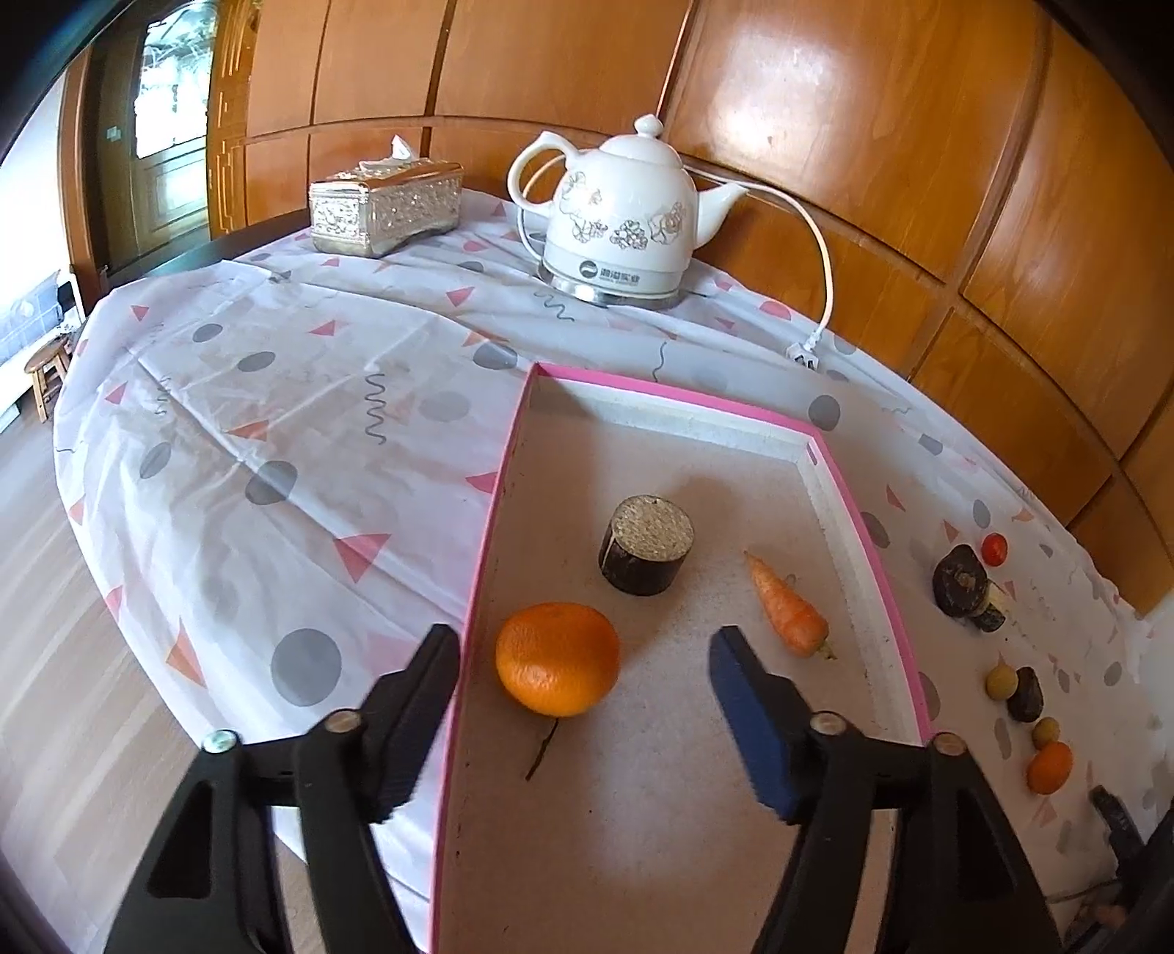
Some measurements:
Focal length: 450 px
- Give me the signed offset of the white teapot from the camera along each of the axes x forward, y right, z up, in centimetres.
= (33.3, 4.1, 25.9)
